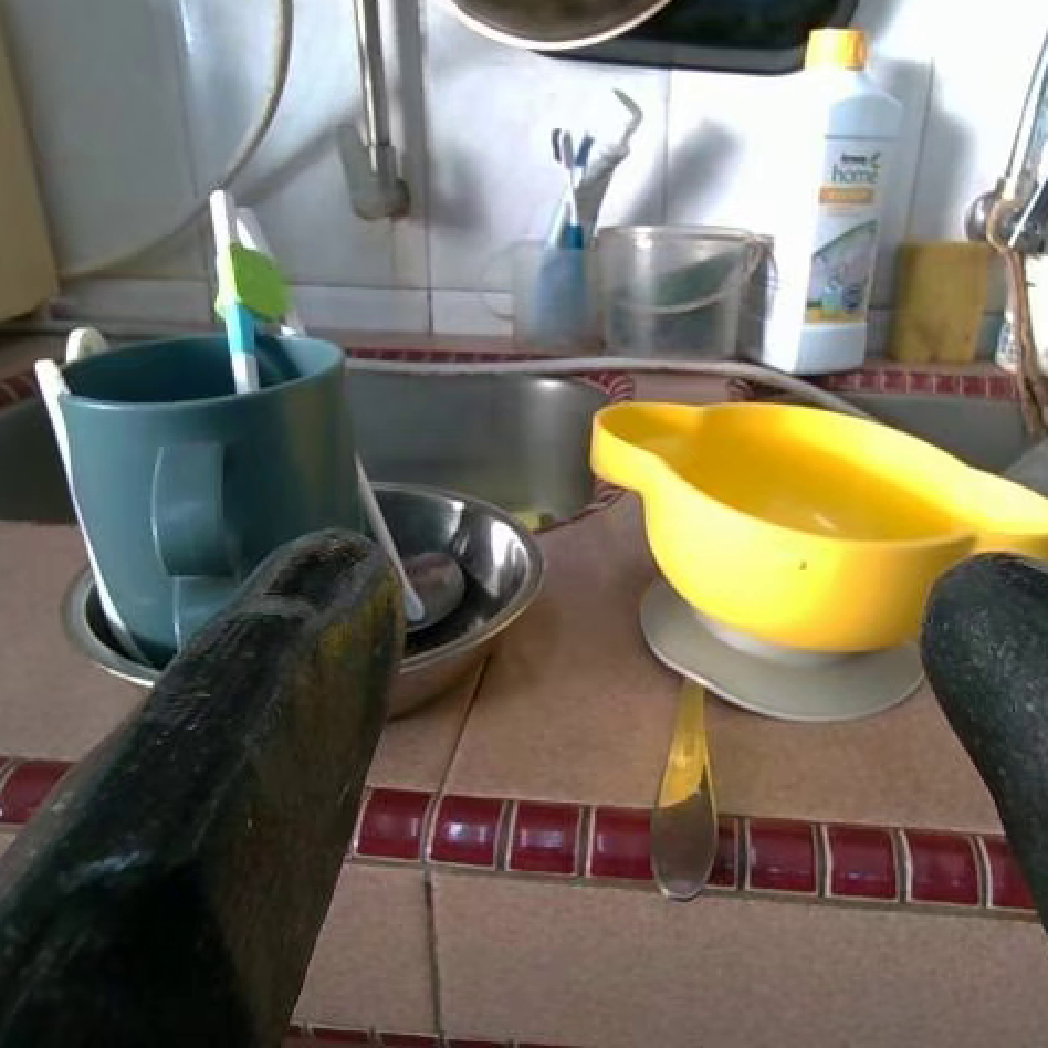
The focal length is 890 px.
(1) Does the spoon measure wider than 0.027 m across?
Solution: no
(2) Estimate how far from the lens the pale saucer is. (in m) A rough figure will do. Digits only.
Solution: 0.27
